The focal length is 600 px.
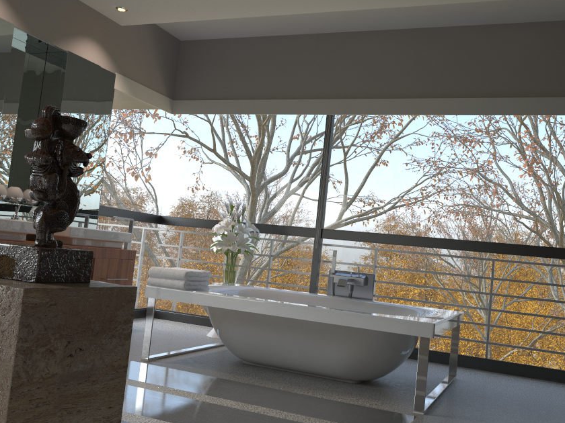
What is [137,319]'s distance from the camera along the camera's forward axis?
6.06 meters

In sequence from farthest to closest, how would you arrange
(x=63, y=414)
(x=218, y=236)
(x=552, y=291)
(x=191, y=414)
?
(x=552, y=291) > (x=218, y=236) > (x=191, y=414) > (x=63, y=414)

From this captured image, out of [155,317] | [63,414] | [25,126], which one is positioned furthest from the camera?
[155,317]

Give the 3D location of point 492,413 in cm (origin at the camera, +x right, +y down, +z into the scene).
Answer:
(123, 118, 345)

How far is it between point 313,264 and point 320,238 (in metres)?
0.26

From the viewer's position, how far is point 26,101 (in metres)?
4.97

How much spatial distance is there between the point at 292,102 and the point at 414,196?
2048 millimetres

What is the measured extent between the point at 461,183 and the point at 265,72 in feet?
8.67

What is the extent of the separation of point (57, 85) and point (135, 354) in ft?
7.74

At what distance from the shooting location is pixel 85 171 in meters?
5.30

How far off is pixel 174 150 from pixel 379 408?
21.5 feet

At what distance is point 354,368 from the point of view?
382 cm

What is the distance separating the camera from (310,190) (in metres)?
7.67

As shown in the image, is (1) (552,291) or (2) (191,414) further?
(1) (552,291)

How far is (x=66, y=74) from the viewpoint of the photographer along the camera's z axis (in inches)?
198

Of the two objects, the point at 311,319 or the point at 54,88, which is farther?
the point at 54,88

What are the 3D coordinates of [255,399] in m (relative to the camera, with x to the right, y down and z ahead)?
(-0.14, 1.03, 3.28)

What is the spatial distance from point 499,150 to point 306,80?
260 cm

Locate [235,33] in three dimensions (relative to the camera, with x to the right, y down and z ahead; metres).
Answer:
(-0.48, -1.83, 6.11)

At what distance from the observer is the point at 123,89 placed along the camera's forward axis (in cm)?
571

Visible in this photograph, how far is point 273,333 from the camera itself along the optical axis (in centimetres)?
395

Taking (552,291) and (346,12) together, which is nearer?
(346,12)

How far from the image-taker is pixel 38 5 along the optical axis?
15.6 feet
